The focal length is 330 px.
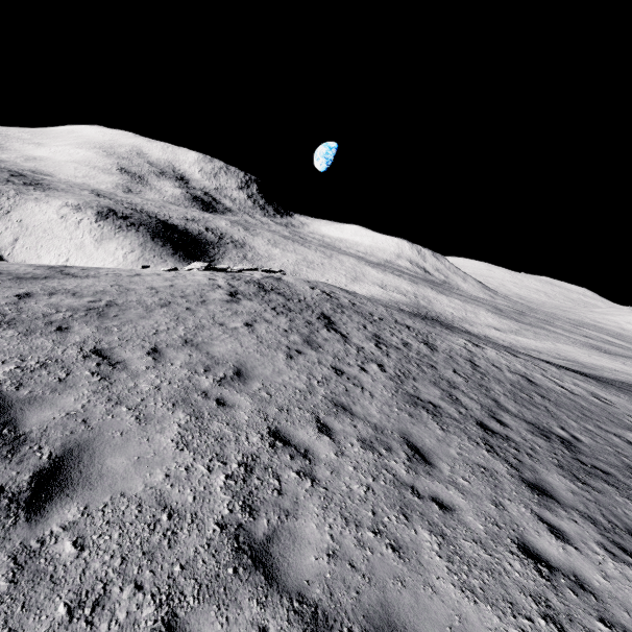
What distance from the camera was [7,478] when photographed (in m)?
3.71

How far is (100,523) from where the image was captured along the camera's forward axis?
3.51 meters

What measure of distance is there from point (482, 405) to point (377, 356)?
370 cm

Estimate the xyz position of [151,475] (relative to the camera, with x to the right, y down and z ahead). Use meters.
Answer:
(-2.08, 2.02, 4.27)

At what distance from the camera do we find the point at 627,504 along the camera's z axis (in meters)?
6.87

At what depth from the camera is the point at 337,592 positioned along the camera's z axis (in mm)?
3474

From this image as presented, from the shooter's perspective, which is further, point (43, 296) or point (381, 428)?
point (43, 296)

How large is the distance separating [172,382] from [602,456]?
1117 cm

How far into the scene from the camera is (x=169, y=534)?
11.8ft

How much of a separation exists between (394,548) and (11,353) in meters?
7.00

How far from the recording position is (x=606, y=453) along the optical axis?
9279mm

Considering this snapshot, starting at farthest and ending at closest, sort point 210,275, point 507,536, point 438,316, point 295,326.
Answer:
point 438,316
point 210,275
point 295,326
point 507,536

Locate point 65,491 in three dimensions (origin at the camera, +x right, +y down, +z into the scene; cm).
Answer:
(-277, 195, 374)

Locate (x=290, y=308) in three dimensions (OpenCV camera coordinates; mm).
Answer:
(-1184, -345, 15670)

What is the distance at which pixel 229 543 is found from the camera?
3673 millimetres

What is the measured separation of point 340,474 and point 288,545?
162 centimetres

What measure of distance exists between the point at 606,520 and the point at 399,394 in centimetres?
462

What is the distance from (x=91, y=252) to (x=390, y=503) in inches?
3118

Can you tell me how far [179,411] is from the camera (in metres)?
5.71

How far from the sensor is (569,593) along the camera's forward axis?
168 inches

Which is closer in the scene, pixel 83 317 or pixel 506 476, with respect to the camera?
pixel 506 476

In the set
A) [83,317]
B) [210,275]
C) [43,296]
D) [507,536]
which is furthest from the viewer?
[210,275]
